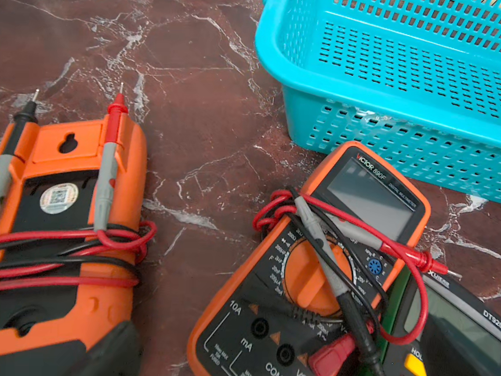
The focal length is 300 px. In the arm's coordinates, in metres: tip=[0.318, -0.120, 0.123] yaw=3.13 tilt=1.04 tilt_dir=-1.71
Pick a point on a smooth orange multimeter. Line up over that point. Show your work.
Smooth orange multimeter: pixel (251, 345)
Going straight down, the gripper lands at: (251, 343)
Offset right in the picture: about 0.000 m
Offset up in the picture: about -0.001 m
Picture right, in the arm's axes = (cos(yaw), sin(yaw)) = (cos(3.13), sin(3.13)) = (-1.000, 0.012)
Picture up, in the arm's axes = (-sin(yaw), cos(yaw)) = (-0.012, -1.000)
Move = offset right * picture right + offset up * picture up = 0.000 * (-1.000, 0.012) + (-0.001) * (-0.012, -1.000) = (0.000, 0.001) m
Goal = tip + move = (0.318, -0.120) + (0.000, 0.001) = (0.318, -0.119) m
Length of the move = sqrt(0.000^2 + 0.001^2) = 0.001 m
Lined up to begin with (within 0.02 m)? 0.001 < 0.02, so yes
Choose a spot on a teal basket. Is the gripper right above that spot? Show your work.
Teal basket: pixel (444, 45)
Going straight down, the gripper lands at: (251, 343)
Offset right in the picture: about 0.227 m
Offset up in the picture: about 0.302 m
Picture right, in the arm's axes = (cos(yaw), sin(yaw)) = (cos(3.13), sin(3.13)) = (-1.000, 0.012)
Picture up, in the arm's axes = (-sin(yaw), cos(yaw)) = (-0.012, -1.000)
Move = offset right * picture right + offset up * picture up = 0.227 * (-1.000, 0.012) + 0.302 * (-0.012, -1.000) = (-0.231, -0.299) m
Goal = tip + move = (0.318, -0.120) + (-0.231, -0.299) = (0.087, -0.419) m
Length of the move = sqrt((-0.231)^2 + (-0.299)^2) = 0.378 m
Lined up (within 0.02 m)? 0.378 >= 0.02, so no
